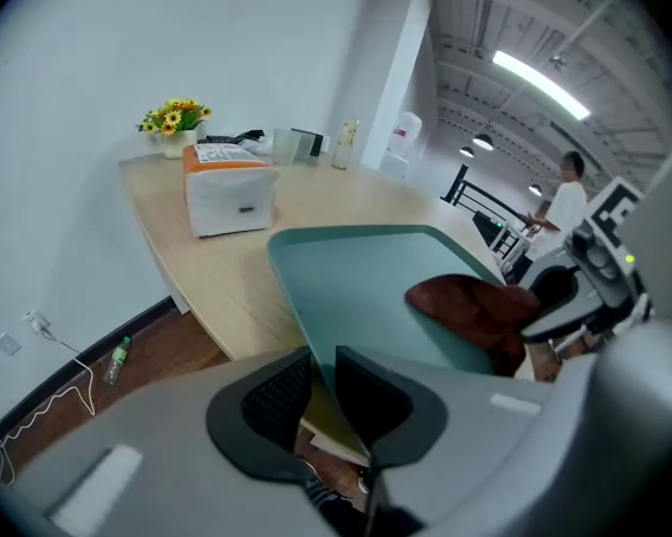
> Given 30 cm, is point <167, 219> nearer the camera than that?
yes
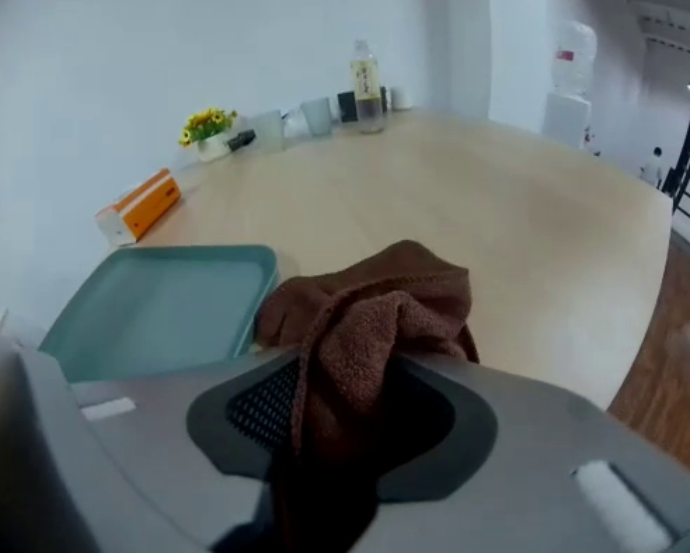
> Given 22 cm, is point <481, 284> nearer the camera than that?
yes
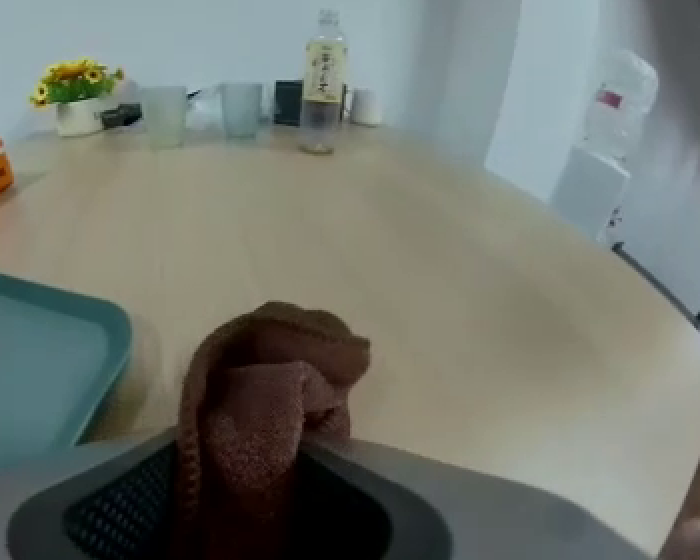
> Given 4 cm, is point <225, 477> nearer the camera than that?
no
